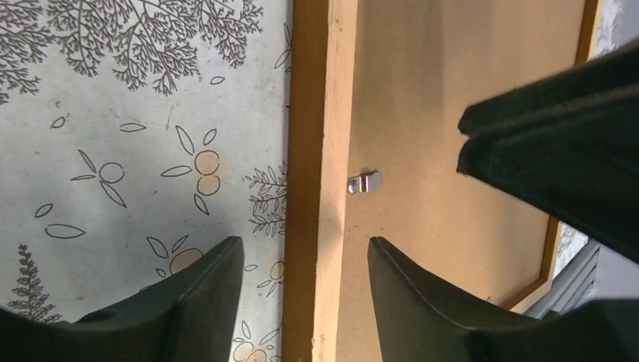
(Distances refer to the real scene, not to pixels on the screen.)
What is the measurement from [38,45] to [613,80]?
0.656 ft

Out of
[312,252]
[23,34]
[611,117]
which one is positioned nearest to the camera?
[23,34]

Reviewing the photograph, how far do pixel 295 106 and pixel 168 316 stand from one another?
0.336ft

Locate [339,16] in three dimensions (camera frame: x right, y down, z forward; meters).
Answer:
(0.007, -0.059, 0.144)

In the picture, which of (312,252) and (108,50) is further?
(312,252)

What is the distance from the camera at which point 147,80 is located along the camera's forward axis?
119 mm

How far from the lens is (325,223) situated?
0.517 feet

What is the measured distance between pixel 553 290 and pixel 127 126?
1.732 feet

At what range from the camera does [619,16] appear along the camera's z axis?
1.565ft

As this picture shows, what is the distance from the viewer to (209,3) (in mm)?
129

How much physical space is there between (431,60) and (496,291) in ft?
0.709

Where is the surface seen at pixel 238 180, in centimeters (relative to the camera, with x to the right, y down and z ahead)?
(-3.0, 0.0, 14.8)

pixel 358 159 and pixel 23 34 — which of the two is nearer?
pixel 23 34

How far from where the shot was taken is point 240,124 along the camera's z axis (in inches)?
5.68

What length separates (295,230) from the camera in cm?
16.4

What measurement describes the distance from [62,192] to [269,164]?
7.2cm

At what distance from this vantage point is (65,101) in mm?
106

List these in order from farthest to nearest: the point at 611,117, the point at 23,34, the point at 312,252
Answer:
1. the point at 312,252
2. the point at 611,117
3. the point at 23,34

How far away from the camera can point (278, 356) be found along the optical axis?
6.99 inches

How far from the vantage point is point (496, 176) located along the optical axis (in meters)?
0.135

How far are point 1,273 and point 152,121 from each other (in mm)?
58

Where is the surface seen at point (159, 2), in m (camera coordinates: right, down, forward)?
(-0.048, -0.054, 0.118)

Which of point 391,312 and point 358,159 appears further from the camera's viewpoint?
point 358,159
